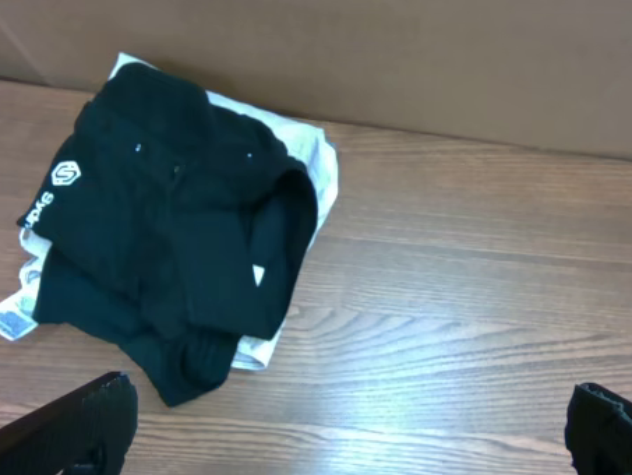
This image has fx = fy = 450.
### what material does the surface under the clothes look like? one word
wood

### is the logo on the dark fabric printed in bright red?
no, the logo on the dark fabric is white.

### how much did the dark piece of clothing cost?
i can't tell its price from a photo.

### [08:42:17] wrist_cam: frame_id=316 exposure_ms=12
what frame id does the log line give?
the log line gives frame id 316.

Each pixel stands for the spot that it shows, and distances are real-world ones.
### Tell me how far it is between the point at column 500, row 383 and the point at column 204, row 253.
about 351 millimeters

